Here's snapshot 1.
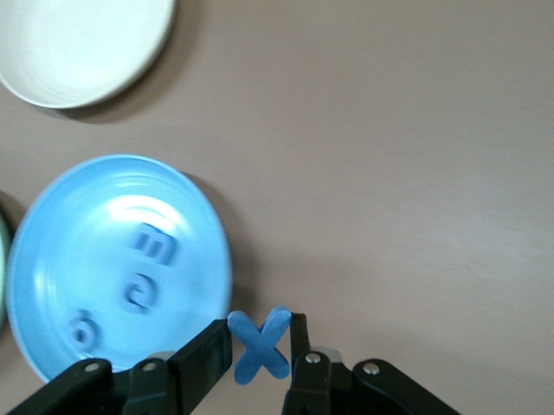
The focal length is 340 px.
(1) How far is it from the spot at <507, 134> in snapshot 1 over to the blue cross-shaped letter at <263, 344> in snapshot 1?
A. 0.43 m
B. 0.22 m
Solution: B. 0.22 m
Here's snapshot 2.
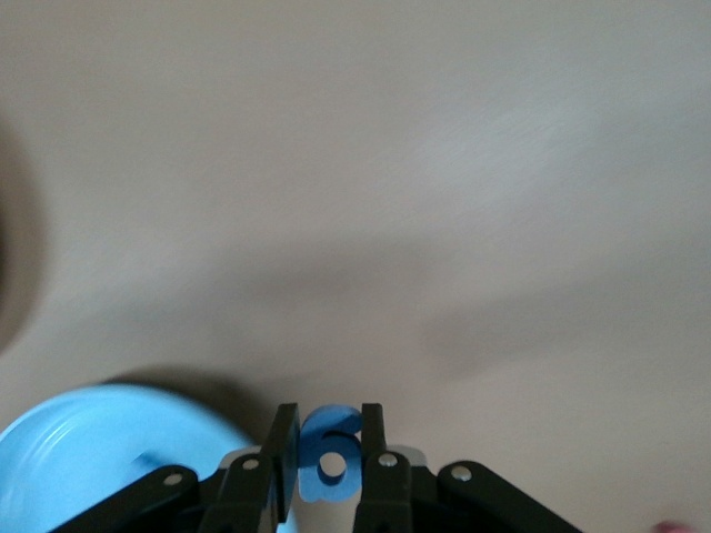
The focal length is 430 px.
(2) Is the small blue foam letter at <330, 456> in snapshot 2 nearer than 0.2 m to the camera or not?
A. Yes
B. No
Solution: A. Yes
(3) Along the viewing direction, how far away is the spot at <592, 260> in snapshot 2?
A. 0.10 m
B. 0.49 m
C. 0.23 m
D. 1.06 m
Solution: C. 0.23 m
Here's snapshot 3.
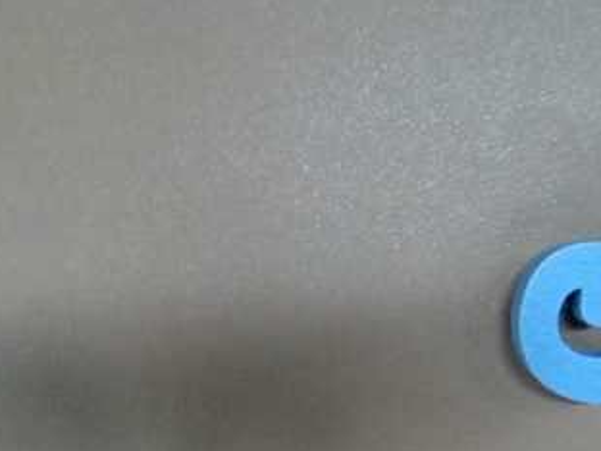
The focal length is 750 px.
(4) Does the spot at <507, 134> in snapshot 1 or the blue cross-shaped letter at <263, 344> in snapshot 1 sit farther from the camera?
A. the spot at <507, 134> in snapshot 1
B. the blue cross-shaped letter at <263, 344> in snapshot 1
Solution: A. the spot at <507, 134> in snapshot 1
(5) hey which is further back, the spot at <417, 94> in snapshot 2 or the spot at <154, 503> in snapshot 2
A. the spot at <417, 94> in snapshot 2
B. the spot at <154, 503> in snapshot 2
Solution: A. the spot at <417, 94> in snapshot 2
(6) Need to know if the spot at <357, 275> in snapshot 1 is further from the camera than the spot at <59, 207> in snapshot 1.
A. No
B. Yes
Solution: A. No
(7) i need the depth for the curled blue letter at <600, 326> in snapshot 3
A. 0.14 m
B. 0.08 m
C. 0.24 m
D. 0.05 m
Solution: A. 0.14 m
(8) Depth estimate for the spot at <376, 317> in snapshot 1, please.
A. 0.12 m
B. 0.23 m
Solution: B. 0.23 m
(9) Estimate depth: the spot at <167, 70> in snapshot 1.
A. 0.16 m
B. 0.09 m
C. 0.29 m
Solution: C. 0.29 m
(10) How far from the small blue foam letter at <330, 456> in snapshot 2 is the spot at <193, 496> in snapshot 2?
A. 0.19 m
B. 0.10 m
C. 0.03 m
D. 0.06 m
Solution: D. 0.06 m
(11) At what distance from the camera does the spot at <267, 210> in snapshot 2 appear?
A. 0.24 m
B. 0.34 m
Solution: A. 0.24 m
